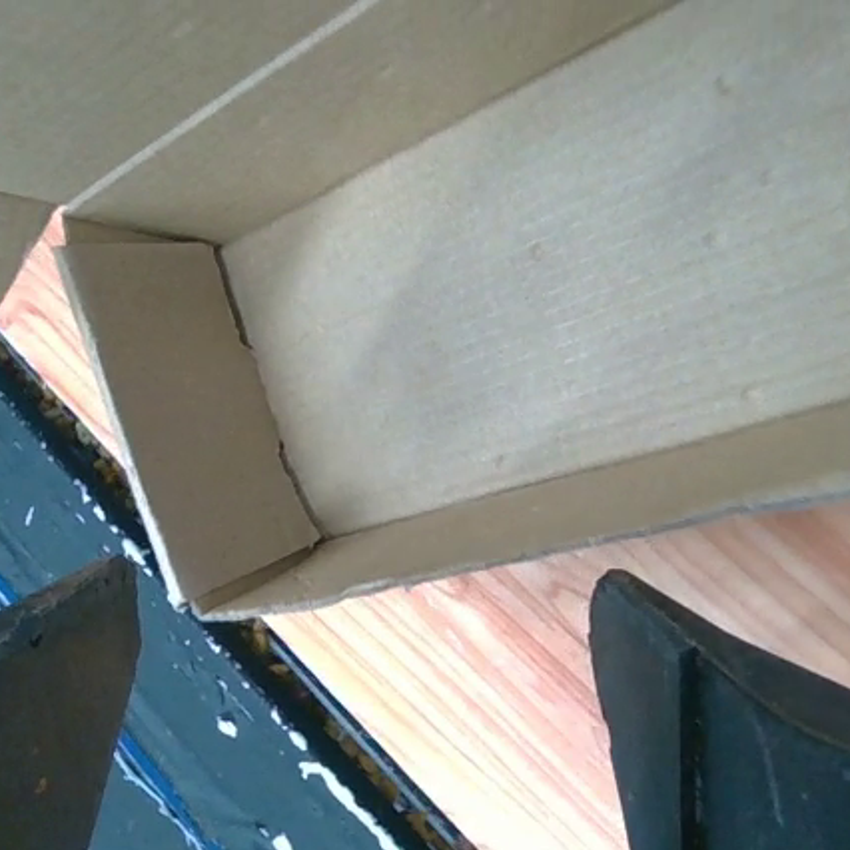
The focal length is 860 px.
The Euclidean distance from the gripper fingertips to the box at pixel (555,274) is 86 millimetres.
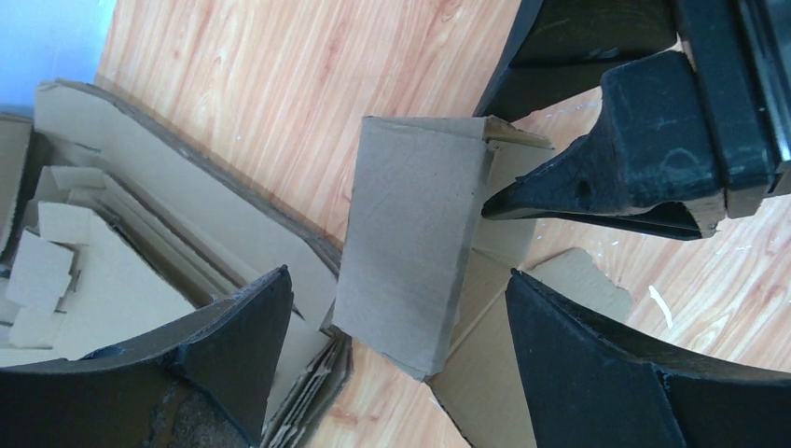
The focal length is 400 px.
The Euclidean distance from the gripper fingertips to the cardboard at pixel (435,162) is 43 millimetres.
